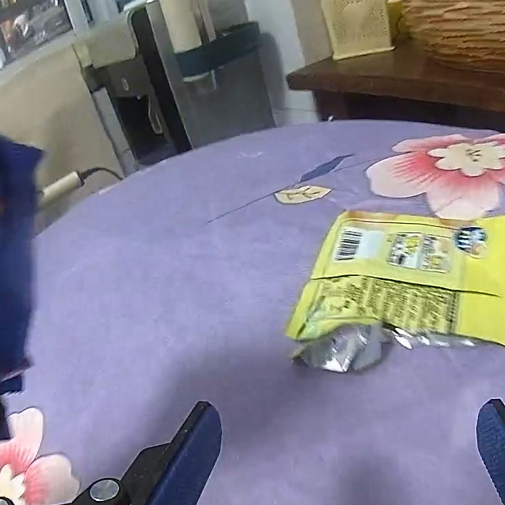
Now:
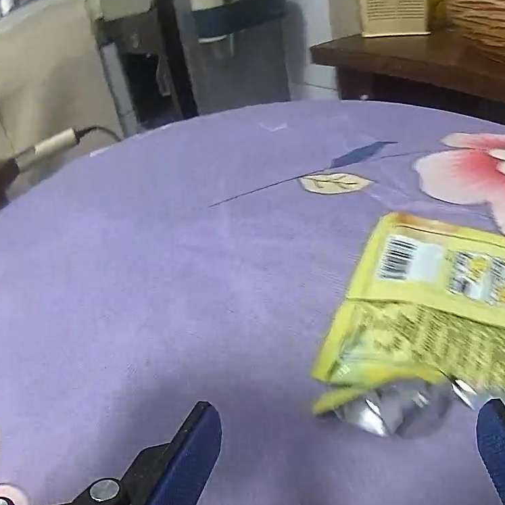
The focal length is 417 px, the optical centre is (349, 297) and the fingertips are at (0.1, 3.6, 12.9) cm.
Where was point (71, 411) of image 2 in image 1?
[96, 400]
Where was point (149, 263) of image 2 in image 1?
[158, 272]
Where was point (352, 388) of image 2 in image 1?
[314, 340]
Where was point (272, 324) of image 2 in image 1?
[258, 306]
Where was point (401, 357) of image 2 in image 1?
[349, 313]
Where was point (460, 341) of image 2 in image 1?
[397, 299]
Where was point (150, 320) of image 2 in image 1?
[162, 316]
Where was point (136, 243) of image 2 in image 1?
[145, 258]
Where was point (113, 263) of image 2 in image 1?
[127, 276]
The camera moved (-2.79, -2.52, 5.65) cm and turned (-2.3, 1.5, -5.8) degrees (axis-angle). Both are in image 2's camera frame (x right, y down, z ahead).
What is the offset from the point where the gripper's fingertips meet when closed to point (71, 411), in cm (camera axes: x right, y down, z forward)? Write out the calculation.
Match in image 1: (96, 400)
Lens distortion: too large to triangulate
Estimated depth ~ 17.5 cm
Right of the camera ~ -14.3 cm
Down from the camera ~ 5.9 cm
From the fingertips = (right, down, depth) - fingertips = (-14.3, 5.9, 17.5) - (0.1, 3.6, 12.9) = (-14.4, 2.3, 4.6) cm
Between the fingers? no
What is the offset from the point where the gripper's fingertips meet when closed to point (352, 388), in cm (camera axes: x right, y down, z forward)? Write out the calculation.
Match in image 1: (314, 340)
Lens distortion: small
Without the rotation = (314, 340) rotated by (2.3, -1.5, 5.8) degrees = (300, 319)
Shift in y = 319 - 388 = -69 px
Pixels from centre = 319 - 297 = 22 px
Depth = (focal length * move down - pixels from centre * move ahead) / shift = (417 * (-2.52) - 22 * 5.65) / (-69) = (-1050.84 - 124.3) / (-69) = -1175.14 / (-69) = 17.0 cm
Right of the camera = (x - centre x) * depth / focal length = (352 - 349) * 17.0 / 417 = 0.1 cm
Down from the camera = (y - centre y) * depth / focal length = (388 - 297) * 17.0 / 417 = 3.7 cm
From the fingertips = (right, down, depth) - fingertips = (0.1, 3.7, 17.0) - (0.1, 3.6, 12.9) = (0.0, 0.1, 4.1) cm
Between the fingers? no
